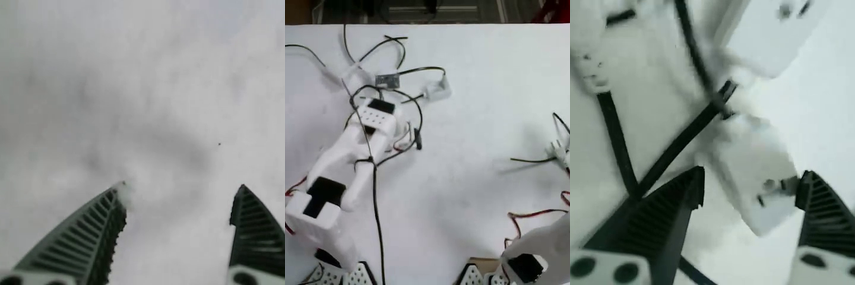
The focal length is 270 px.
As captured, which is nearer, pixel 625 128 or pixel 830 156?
pixel 625 128

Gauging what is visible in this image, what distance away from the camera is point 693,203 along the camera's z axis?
117 mm

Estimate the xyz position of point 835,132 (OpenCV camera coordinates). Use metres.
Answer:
(0.065, -0.005, 0.143)

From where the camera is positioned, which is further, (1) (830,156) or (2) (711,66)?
(1) (830,156)

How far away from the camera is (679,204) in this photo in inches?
4.07

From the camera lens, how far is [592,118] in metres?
0.106

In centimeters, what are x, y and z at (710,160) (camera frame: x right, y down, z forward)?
(-0.1, 0.8, 12.8)

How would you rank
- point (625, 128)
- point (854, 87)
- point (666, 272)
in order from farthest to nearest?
point (854, 87), point (625, 128), point (666, 272)

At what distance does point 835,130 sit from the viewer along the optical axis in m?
0.143

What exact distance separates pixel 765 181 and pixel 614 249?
71 mm

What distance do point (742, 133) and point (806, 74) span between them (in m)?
0.044

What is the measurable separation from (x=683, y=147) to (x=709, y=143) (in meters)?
0.012

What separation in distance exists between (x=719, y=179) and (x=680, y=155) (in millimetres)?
24

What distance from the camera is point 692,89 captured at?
0.114 metres

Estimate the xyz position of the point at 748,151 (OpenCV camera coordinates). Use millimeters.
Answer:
(16, 4, 118)

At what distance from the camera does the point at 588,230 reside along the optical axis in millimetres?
123

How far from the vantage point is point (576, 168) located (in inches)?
4.38

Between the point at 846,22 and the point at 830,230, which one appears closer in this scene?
the point at 830,230

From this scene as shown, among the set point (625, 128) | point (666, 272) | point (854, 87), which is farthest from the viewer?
point (854, 87)

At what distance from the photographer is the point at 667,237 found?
88mm

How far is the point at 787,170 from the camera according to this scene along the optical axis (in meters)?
0.127

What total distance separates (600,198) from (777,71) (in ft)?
0.304

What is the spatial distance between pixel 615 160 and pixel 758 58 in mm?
72
